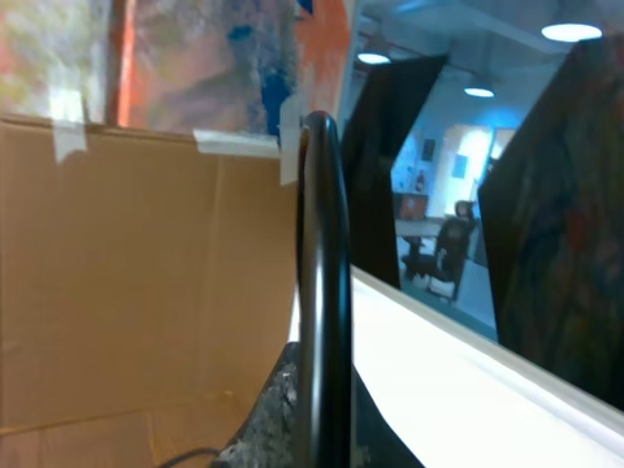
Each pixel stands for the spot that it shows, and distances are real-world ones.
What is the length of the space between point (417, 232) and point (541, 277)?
0.250 meters

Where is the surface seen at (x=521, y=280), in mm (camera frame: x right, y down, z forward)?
(300, 66, 607)

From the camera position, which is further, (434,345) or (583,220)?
(434,345)

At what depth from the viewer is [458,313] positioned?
0.699m

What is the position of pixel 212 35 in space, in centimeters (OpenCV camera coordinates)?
(-20.6, -41.1, 86.6)

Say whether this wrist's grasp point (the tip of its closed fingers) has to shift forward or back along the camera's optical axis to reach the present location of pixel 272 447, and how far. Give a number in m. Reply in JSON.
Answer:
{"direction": "back", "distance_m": 0.035}

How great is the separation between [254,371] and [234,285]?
0.800 feet

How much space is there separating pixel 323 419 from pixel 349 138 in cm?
98.9

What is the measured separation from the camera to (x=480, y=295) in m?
0.666

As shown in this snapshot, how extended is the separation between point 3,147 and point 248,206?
47.9cm

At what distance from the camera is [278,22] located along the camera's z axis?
919mm

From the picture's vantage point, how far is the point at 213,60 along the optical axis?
87.7 cm

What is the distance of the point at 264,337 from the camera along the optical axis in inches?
42.20

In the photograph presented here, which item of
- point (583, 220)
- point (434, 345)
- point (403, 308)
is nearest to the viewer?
point (583, 220)

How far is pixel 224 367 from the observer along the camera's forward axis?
103.5 cm

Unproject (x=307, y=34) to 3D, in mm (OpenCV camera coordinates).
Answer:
(-11, -453, 953)

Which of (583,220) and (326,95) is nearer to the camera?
(583,220)

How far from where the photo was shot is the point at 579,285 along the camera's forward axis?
1.765ft

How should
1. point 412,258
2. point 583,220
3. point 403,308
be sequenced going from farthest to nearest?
point 412,258
point 403,308
point 583,220

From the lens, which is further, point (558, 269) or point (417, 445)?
point (417, 445)

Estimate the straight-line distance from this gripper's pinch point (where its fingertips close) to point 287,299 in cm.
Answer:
99.7

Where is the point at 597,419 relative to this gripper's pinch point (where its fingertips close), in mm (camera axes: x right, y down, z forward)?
(322, 174, 381)

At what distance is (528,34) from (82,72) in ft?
2.521

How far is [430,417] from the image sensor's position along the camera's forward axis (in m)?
0.682

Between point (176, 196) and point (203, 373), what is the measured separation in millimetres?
435

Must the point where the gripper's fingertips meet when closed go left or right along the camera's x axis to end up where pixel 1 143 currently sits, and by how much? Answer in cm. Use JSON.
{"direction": "left", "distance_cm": 55.0}

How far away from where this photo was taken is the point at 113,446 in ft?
2.708
